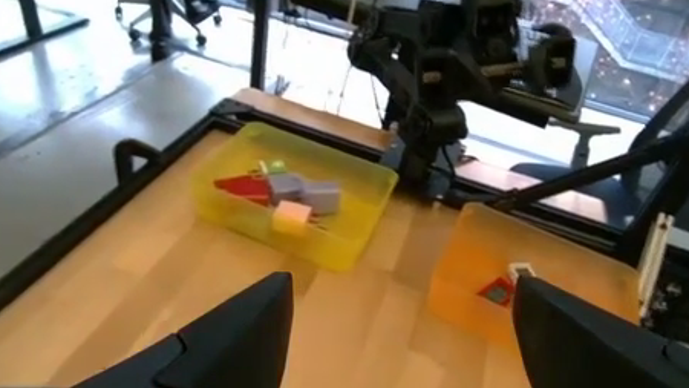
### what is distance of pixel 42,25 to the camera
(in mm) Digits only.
2938

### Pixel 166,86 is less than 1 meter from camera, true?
no

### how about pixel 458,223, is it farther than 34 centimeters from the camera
yes

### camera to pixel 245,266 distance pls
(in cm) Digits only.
64.5

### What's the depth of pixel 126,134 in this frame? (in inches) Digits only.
89.8

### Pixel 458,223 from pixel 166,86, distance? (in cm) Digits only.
233.6

